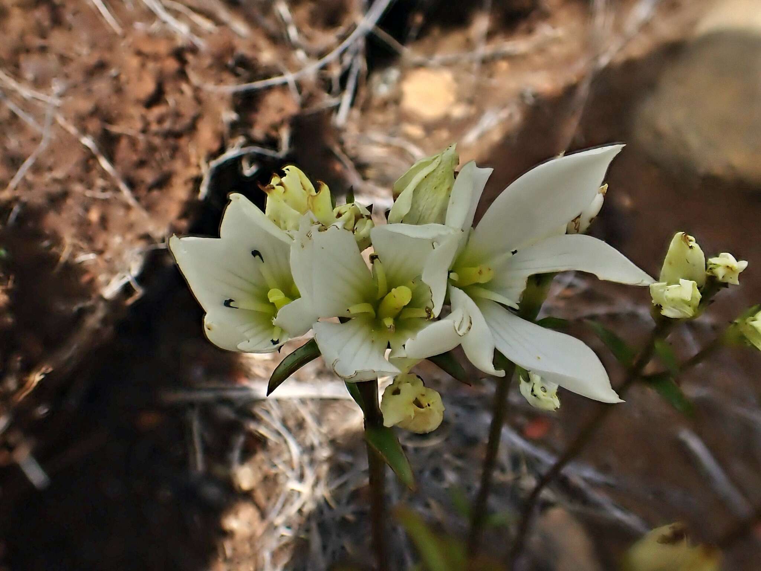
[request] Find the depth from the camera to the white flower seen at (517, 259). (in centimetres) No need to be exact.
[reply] 12 cm
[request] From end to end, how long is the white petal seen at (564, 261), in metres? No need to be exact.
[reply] 0.02 m
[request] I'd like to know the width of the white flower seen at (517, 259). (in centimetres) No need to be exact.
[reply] 4 cm
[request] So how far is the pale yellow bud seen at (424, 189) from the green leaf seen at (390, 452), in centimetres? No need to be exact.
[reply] 3 cm
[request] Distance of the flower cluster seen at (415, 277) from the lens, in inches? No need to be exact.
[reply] 4 in
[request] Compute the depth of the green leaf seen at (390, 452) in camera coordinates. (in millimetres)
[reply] 109 mm
